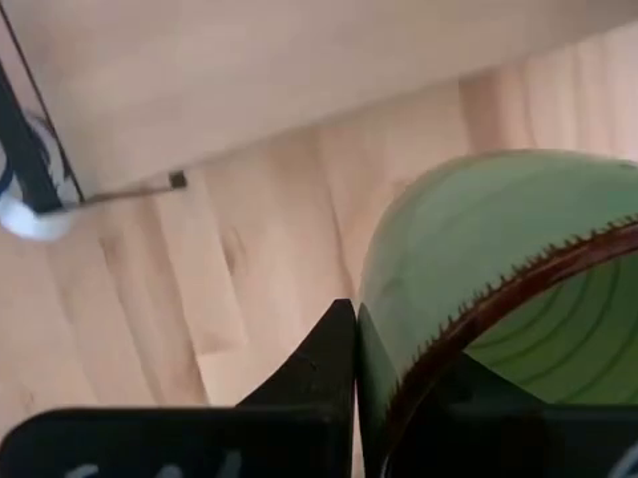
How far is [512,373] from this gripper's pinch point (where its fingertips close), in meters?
0.05

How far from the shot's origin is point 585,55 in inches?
12.69

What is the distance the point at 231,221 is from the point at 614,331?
263 millimetres

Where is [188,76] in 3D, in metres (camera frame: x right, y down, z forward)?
(-0.053, -0.067, 0.178)

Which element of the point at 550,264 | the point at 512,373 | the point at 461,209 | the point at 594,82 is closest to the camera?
the point at 550,264

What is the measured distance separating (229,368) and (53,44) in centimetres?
25.7

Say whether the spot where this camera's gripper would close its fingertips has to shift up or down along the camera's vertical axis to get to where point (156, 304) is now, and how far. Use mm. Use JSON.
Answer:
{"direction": "down", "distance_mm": 33}

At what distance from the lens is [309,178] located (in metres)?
0.33

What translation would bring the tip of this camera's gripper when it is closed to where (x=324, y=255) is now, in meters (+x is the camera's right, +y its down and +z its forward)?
(-0.007, -0.006, 0.231)

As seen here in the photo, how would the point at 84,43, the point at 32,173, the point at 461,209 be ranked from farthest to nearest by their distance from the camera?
the point at 84,43
the point at 32,173
the point at 461,209

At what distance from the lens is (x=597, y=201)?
69mm

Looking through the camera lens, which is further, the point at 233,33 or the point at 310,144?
the point at 310,144

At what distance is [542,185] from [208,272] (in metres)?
0.29

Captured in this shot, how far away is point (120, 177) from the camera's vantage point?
0.18 m

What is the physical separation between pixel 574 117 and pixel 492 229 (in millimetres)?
315

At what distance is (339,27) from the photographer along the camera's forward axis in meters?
0.18

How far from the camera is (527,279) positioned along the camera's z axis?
63mm

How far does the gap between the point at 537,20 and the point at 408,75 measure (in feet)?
0.20

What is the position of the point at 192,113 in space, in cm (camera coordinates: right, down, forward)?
(-5.2, -5.2, 18.0)

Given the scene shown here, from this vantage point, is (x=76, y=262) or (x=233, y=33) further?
(x=76, y=262)

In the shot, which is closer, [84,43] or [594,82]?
[84,43]

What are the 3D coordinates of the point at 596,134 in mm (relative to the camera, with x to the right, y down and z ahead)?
(216, -81, 332)

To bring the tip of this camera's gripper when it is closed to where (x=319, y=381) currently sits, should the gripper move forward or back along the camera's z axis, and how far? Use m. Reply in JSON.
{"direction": "back", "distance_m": 0.044}

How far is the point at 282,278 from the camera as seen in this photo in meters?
0.34

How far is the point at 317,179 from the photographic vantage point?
1.083ft

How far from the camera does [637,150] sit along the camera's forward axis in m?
0.34

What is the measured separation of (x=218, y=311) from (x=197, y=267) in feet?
0.13
